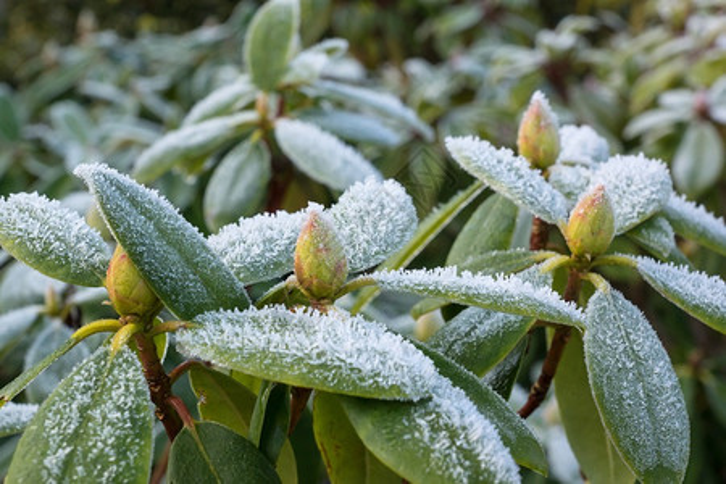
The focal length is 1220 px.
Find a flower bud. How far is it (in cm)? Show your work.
Position in the image: (320, 258)
Edge pixels: (315, 212), (325, 299)
Apparent span = √((325 - 315)² + (299 - 212)²) = 88 px
Real span ≈ 2.8 cm
Depth = focal length · real span / apparent span = 1220 · 2.8 / 88 = 38.8 cm
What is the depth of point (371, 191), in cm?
43.9
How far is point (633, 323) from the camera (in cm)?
43.3
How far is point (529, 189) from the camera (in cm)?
45.6
